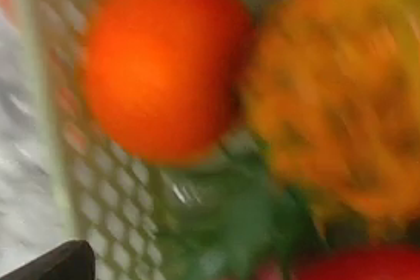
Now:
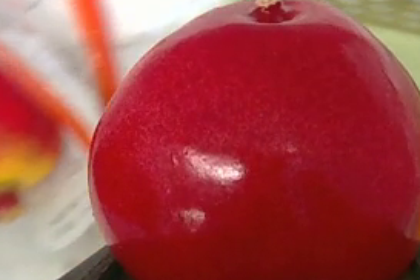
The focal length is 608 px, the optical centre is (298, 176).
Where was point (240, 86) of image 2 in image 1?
out of view
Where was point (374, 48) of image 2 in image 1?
out of view
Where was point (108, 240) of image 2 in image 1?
moved
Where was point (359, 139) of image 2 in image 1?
moved
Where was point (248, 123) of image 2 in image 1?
out of view
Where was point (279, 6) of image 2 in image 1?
out of view
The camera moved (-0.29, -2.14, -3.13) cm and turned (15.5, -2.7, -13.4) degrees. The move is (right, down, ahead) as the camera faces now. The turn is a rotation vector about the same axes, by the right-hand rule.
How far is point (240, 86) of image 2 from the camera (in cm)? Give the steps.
Same point in image 1: out of view, so can't triangulate
Depth ≈ 10.5 cm
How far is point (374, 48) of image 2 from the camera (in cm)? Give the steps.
Same point in image 1: out of view, so can't triangulate
Depth ≈ 12.1 cm
